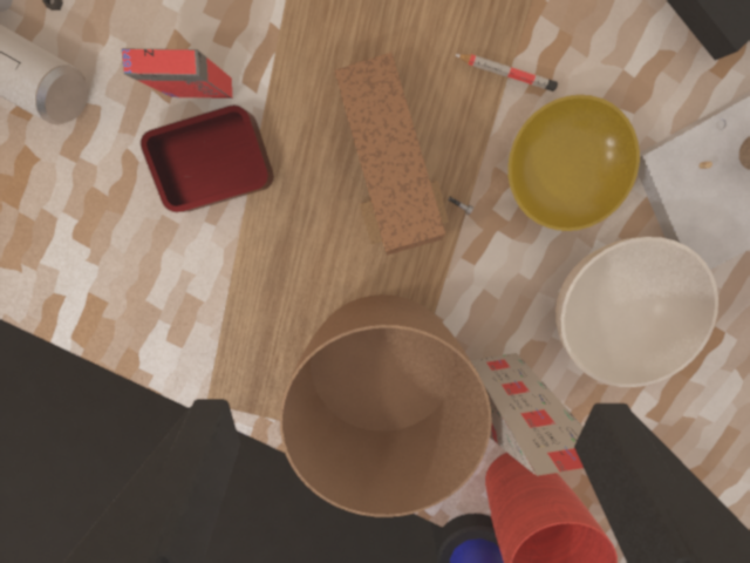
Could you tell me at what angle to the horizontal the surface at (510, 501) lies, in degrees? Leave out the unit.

86

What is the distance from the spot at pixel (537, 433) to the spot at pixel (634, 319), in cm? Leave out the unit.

20.4

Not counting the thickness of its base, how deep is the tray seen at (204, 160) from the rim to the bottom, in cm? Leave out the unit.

1.8

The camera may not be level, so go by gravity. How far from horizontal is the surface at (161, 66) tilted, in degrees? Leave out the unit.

0

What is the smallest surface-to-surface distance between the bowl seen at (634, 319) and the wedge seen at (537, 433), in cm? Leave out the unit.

3.4

